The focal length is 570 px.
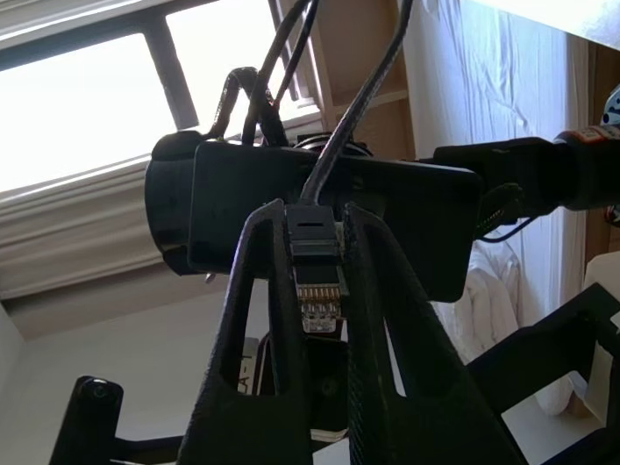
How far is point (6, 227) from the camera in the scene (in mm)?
3190

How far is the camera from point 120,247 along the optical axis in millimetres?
3339

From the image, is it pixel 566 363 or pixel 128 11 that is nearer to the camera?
pixel 566 363

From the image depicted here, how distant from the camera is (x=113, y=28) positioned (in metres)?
2.921

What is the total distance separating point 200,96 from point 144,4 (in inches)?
21.82

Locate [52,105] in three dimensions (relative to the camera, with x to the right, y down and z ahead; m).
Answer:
(-1.428, -0.703, 3.055)

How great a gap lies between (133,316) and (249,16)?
1964 mm

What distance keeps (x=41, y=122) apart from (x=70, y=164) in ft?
0.915

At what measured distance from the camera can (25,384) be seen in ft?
10.614

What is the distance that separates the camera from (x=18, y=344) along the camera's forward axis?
135.93 inches

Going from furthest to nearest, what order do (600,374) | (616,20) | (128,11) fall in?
(128,11) → (616,20) → (600,374)

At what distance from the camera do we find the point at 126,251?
3.354 m

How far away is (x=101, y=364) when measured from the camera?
326.9cm

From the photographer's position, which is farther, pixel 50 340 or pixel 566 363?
pixel 50 340

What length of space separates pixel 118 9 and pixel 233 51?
0.624 meters

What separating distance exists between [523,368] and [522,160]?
0.310m

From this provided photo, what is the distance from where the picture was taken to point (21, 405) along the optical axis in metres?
3.085

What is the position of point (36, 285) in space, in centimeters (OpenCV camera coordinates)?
(-168.5, 32.4, 338.0)

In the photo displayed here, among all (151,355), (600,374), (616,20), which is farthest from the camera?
(151,355)

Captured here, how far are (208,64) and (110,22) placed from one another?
0.547m

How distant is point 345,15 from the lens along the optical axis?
2.637 m

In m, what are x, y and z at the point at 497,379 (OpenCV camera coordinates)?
(0.100, 0.079, 0.313)
